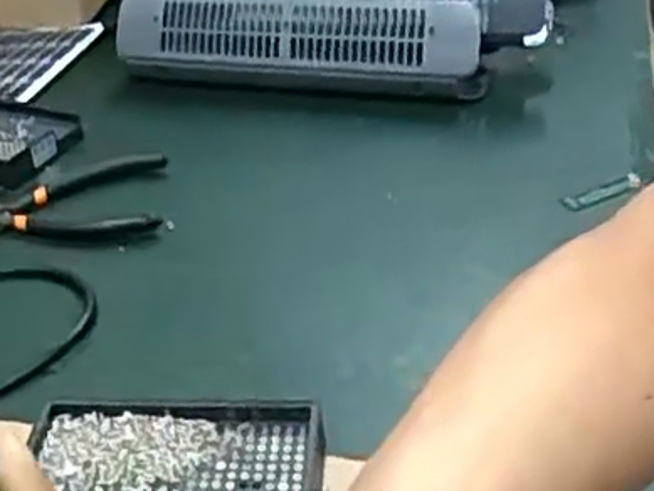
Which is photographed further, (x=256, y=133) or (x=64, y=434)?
(x=256, y=133)

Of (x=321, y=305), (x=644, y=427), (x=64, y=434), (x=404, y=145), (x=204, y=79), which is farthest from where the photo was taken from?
(x=204, y=79)

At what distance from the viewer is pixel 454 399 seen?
12.16 inches

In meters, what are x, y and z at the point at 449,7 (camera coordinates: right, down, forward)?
(0.093, -0.181, 0.799)

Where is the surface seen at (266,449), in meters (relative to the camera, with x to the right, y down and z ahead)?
(-0.029, 0.092, 0.492)

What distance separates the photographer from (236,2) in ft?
2.748

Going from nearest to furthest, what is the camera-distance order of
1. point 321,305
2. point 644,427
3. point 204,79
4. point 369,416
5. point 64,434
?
point 644,427 → point 64,434 → point 369,416 → point 321,305 → point 204,79

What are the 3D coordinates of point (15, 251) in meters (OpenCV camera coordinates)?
(-0.201, 0.005, 0.667)

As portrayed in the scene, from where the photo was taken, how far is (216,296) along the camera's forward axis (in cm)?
62.8

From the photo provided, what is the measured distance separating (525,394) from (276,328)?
32.0 cm

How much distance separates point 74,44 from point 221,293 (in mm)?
428

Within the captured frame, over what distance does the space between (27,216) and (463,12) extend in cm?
36.2

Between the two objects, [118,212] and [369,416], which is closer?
[369,416]

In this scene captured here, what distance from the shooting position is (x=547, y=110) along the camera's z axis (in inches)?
31.52

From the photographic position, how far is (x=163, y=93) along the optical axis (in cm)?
85.1

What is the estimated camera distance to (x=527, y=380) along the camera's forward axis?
307 millimetres

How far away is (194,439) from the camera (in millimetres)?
494

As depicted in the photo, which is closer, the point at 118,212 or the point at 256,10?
the point at 118,212

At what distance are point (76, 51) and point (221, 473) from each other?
0.578 meters

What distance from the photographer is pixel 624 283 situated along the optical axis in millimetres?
337

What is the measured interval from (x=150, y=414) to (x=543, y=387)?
250mm

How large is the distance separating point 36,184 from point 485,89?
1.132ft

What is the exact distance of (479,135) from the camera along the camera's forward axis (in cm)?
77.7
